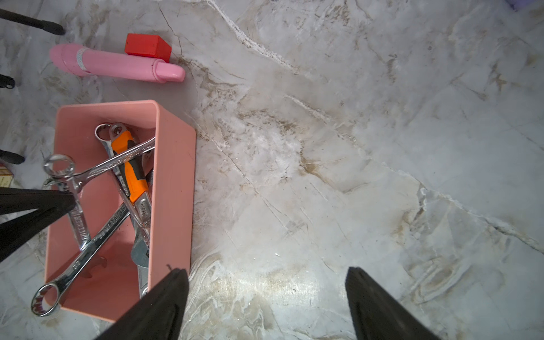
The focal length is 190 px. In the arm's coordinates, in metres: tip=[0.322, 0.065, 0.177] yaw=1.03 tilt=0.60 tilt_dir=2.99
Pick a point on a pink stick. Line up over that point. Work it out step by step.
Pink stick: pixel (118, 64)
Where the gripper would land: (299, 221)
Offset right in the image ≈ -0.266 m
Offset up in the image ≈ 0.211 m
Image right, in the arm's axes = (cos(yaw), sin(yaw)) = (cos(1.03), sin(1.03)) = (0.515, 0.857)
Image up, in the arm's axes = (-sin(yaw), cos(yaw)) = (-0.857, 0.515)
Move = offset right · image right + offset up · image up = -0.266 · (0.515, 0.857) + 0.211 · (-0.857, 0.515) = (-0.318, -0.119) m
Goal = tip + move = (0.322, 0.065) + (-0.318, -0.119) = (0.004, -0.054) m
Distance to move = √((-0.318)² + (-0.119)²) = 0.340 m
Lined up already (within 0.02 m)? 0.340 ≥ 0.02, so no
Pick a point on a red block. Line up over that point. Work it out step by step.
Red block: pixel (148, 46)
Where the gripper would land: (299, 221)
Offset right in the image ≈ -0.217 m
Offset up in the image ≈ 0.233 m
Image right, in the arm's axes = (cos(yaw), sin(yaw)) = (cos(1.03), sin(1.03)) = (0.515, 0.857)
Image up, in the arm's axes = (-sin(yaw), cos(yaw)) = (-0.857, 0.515)
Move = offset right · image right + offset up · image up = -0.217 · (0.515, 0.857) + 0.233 · (-0.857, 0.515) = (-0.311, -0.066) m
Goal = tip + move = (0.322, 0.065) + (-0.311, -0.066) = (0.011, -0.001) m
Distance to move = √((-0.311)² + (-0.066)²) = 0.318 m
Lined up already (within 0.02 m)? 0.318 ≥ 0.02, so no
